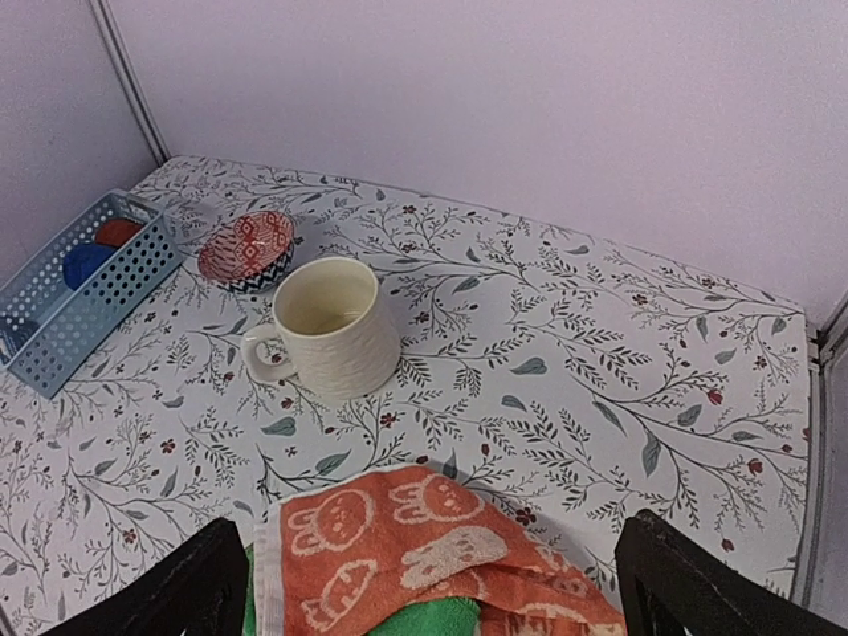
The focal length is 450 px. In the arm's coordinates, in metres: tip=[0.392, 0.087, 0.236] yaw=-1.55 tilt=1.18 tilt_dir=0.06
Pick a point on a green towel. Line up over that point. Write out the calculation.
Green towel: pixel (440, 616)
Going straight down, the gripper lands at: (461, 607)
Gap right in the picture ≈ -0.012 m
Gap up in the picture ≈ -0.005 m
Picture right, in the arm's axes = (cos(yaw), sin(yaw)) = (cos(-1.55), sin(-1.55)) = (0.021, -1.000)
Picture up, in the arm's axes = (-sin(yaw), cos(yaw)) = (1.000, 0.021)
Move = gap right · picture right + gap up · picture up = -0.012 · (0.021, -1.000) + (-0.005) · (1.000, 0.021) = (-0.005, 0.012) m
New position = tip + move = (0.392, 0.087) + (-0.005, 0.012) = (0.387, 0.099) m
Length of the move = √((-0.005)² + 0.012²) = 0.013 m
Lined up before moving (within 0.02 m)? 0.013 < 0.02, so yes
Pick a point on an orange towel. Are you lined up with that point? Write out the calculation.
Orange towel: pixel (380, 542)
Going straight down, the gripper lands at: (461, 607)
Gap right in the picture ≈ -0.049 m
Gap up in the picture ≈ 0.045 m
Picture right, in the arm's axes = (cos(yaw), sin(yaw)) = (cos(-1.55), sin(-1.55)) = (0.021, -1.000)
Picture up, in the arm's axes = (-sin(yaw), cos(yaw)) = (1.000, 0.021)
Move = gap right · picture right + gap up · picture up = -0.049 · (0.021, -1.000) + 0.045 · (1.000, 0.021) = (0.044, 0.050) m
New position = tip + move = (0.392, 0.087) + (0.044, 0.050) = (0.436, 0.137) m
Length of the move = √(0.044² + 0.050²) = 0.067 m
Lined up (within 0.02 m)? 0.067 ≥ 0.02, so no
